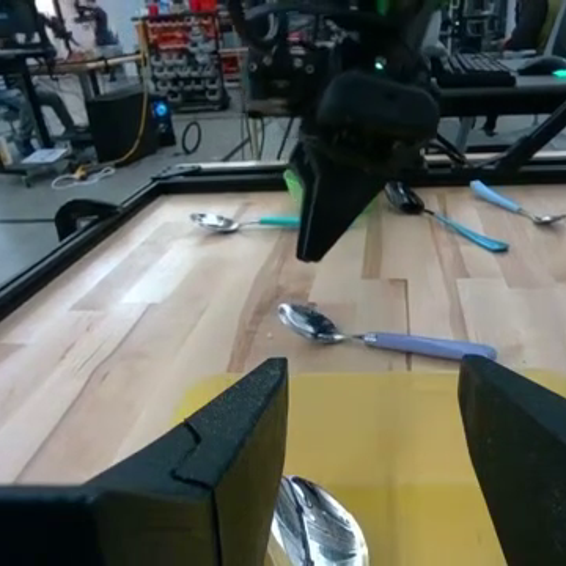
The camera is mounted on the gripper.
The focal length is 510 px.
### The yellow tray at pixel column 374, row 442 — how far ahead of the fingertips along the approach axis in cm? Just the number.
13.5

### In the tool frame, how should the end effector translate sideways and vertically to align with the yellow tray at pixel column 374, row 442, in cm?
right: 1.5, then down: 11.8

